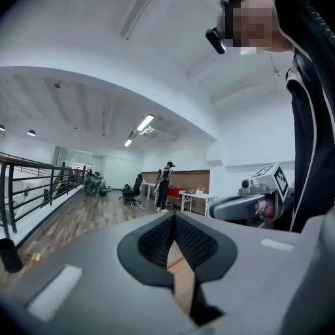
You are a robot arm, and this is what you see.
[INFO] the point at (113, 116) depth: 357 cm
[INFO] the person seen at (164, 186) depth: 312 cm
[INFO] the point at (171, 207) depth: 347 cm
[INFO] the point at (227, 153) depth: 213 cm
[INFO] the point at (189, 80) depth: 173 cm
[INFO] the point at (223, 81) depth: 160 cm
